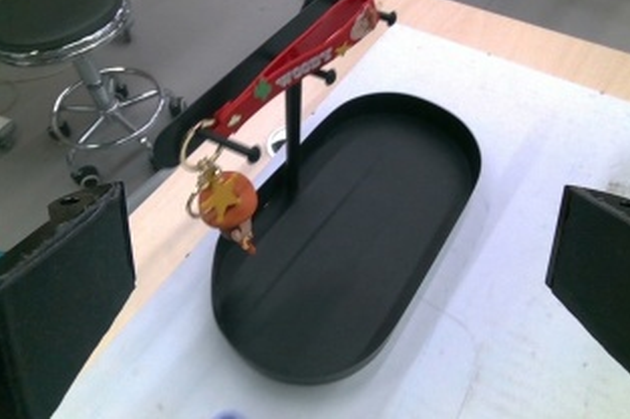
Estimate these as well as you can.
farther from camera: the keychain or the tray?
It's the tray.
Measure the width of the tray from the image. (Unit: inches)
Approximately 6.1 in.
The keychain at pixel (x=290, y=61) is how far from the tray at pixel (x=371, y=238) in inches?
I get 8.1 in.
